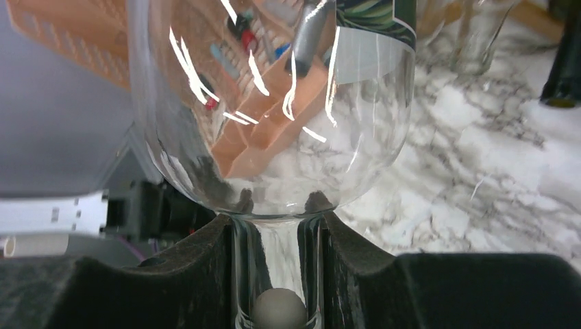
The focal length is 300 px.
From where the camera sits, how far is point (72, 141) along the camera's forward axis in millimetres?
623

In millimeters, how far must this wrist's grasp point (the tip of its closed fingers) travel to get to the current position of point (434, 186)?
271

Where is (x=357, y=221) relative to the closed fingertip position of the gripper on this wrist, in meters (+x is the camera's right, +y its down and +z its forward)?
(0.092, 0.054, 0.245)

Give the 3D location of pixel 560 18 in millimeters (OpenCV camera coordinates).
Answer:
(241, -133, 265)

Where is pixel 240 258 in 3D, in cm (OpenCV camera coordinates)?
(-2.0, 3.5, 11.3)

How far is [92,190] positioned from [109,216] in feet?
1.299

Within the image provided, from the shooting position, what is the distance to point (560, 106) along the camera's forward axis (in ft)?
0.832

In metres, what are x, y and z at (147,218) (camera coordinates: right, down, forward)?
(-0.207, 0.074, 0.423)

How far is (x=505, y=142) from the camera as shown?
327mm

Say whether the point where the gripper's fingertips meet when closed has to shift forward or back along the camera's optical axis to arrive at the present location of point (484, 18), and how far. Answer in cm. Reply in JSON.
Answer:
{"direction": "forward", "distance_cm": 7.7}

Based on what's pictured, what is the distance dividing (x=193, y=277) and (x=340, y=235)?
1.85 inches

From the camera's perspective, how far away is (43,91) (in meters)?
0.529

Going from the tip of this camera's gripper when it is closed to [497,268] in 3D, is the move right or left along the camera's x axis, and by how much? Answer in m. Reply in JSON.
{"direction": "right", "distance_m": 0.028}

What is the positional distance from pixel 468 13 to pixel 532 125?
166 mm

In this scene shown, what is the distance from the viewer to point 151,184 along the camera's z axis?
445 mm

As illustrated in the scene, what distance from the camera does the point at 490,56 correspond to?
22.6 cm

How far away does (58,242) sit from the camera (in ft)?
2.403

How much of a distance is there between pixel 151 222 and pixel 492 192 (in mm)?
440

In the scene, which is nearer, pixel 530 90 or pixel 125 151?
pixel 530 90

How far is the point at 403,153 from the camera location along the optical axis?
0.378m

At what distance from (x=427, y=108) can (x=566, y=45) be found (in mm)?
140

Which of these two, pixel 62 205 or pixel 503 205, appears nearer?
pixel 503 205

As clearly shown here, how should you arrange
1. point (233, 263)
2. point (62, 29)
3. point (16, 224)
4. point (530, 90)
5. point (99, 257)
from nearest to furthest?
point (233, 263) → point (530, 90) → point (16, 224) → point (62, 29) → point (99, 257)

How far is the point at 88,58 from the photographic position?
44.8 cm

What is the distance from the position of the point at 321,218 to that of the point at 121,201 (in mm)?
395

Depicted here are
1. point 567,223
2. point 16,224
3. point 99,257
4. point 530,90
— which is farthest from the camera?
point 99,257
